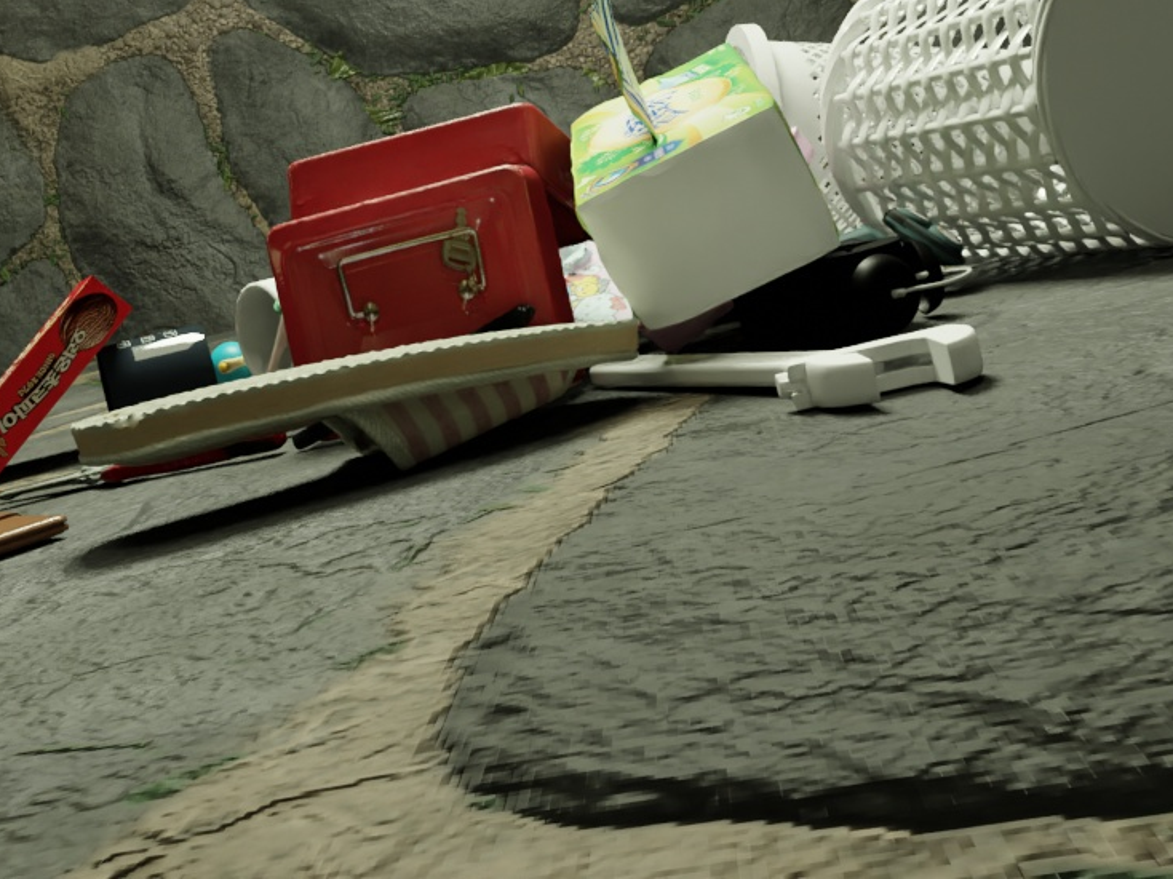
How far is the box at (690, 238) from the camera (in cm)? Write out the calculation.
Edges: (610, 275), (809, 169)
Physical size across the view ≈ 13.7 cm
Apparent size = √((809 - 610)² + (275 - 169)²) = 225 px
Focal length ≈ 1470 px
Depth = focal length · physical size / apparent size = 1470 · 13.7 / 225 = 89.5 cm
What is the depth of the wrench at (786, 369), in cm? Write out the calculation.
Edges: (594, 386), (979, 347)
Physical size across the view ≈ 16.9 cm
Apparent size = √((979 - 594)² + (386 - 347)²) = 387 px
Depth = focal length · physical size / apparent size = 1470 · 16.9 / 387 = 64.2 cm
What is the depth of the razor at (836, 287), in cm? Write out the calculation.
Edges: (755, 347), (947, 234)
Physical size across the view ≈ 12.7 cm
Apparent size = √((947 - 755)² + (347 - 234)²) = 223 px
Depth = focal length · physical size / apparent size = 1470 · 12.7 / 223 = 83.7 cm
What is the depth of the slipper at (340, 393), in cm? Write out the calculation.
Edges: (76, 454), (636, 354)
Physical size across the view ≈ 25.5 cm
Apparent size = √((636 - 76)² + (454 - 354)²) = 569 px
Depth = focal length · physical size / apparent size = 1470 · 25.5 / 569 = 65.9 cm
